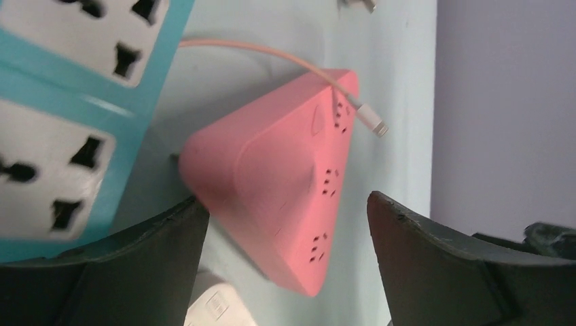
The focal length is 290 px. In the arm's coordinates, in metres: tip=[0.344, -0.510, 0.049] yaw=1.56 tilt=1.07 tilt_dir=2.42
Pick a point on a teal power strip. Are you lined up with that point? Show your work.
Teal power strip: pixel (85, 64)
Spot straight below the gripper: (287, 200)
Gap right in the picture: about -0.083 m
Gap up in the picture: about 0.057 m
Picture right, in the arm's axes = (cos(yaw), sin(yaw)) = (cos(1.56), sin(1.56)) = (0.011, 1.000)
Picture up, in the arm's axes = (-sin(yaw), cos(yaw)) = (-1.000, 0.011)
Move = gap right * picture right + gap up * picture up = -0.083 * (0.011, 1.000) + 0.057 * (-1.000, 0.011) = (-0.058, -0.082) m
New position = tip + move = (0.344, -0.510) + (-0.058, -0.082) = (0.286, -0.592) m
Length of the move = sqrt((-0.058)^2 + (-0.082)^2) = 0.100 m
Lined up (within 0.02 m)? 0.100 >= 0.02, so no
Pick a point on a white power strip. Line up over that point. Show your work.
White power strip: pixel (217, 309)
Spot straight below the gripper: (287, 200)
Gap right in the picture: about -0.029 m
Gap up in the picture: about -0.056 m
Picture right, in the arm's axes = (cos(yaw), sin(yaw)) = (cos(1.56), sin(1.56)) = (0.011, 1.000)
Picture up, in the arm's axes = (-sin(yaw), cos(yaw)) = (-1.000, 0.011)
Move = gap right * picture right + gap up * picture up = -0.029 * (0.011, 1.000) + (-0.056) * (-1.000, 0.011) = (0.056, -0.030) m
New position = tip + move = (0.344, -0.510) + (0.056, -0.030) = (0.400, -0.540) m
Length of the move = sqrt(0.056^2 + (-0.030)^2) = 0.064 m
Lined up already (within 0.02 m)? 0.064 >= 0.02, so no
